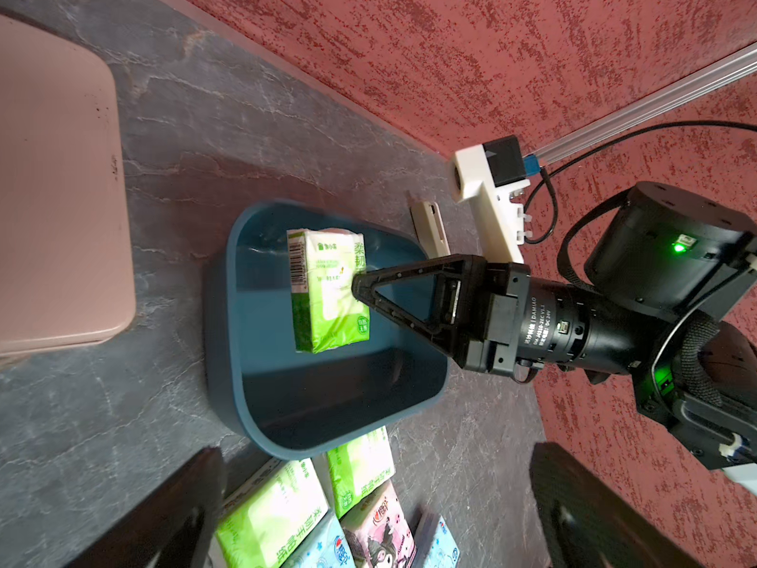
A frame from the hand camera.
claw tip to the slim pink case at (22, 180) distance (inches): 8
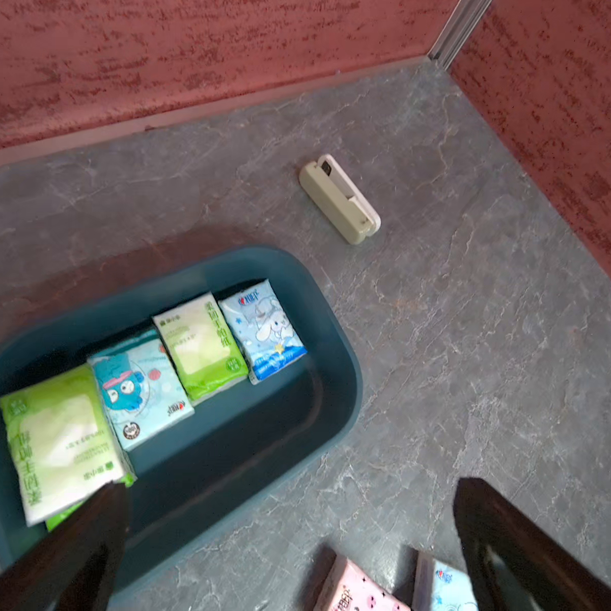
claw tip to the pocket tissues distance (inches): 8
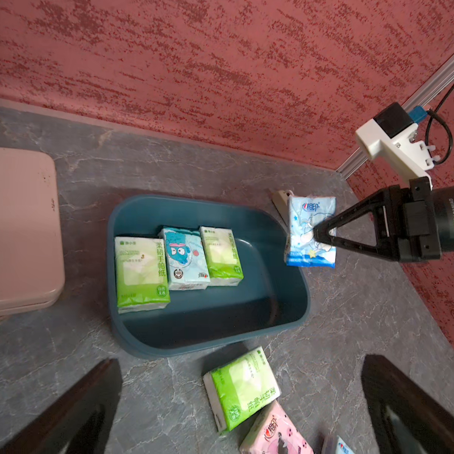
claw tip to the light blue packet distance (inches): 8
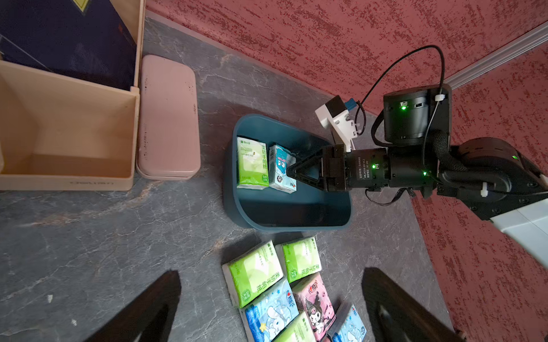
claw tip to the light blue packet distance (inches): 10
